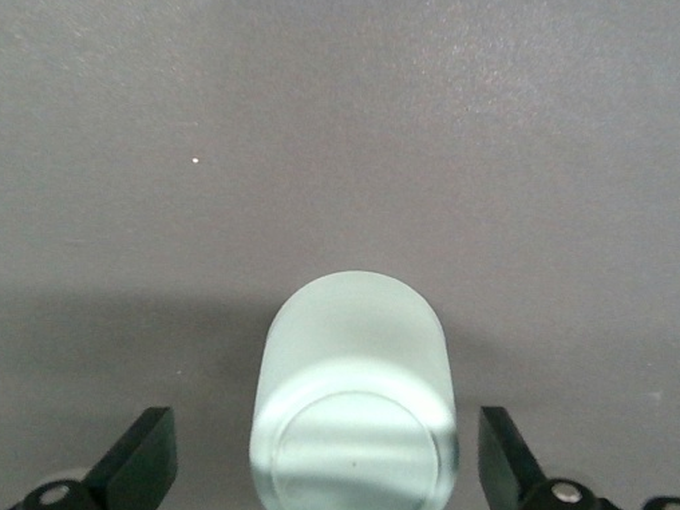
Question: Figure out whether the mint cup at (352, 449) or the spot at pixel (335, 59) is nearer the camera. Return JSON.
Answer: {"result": "mint cup at (352, 449)"}

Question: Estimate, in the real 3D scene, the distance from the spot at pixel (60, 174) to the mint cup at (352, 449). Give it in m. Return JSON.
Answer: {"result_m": 0.163}

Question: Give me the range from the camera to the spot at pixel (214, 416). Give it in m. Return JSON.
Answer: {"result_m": 0.220}

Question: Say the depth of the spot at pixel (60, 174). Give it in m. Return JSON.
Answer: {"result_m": 0.209}

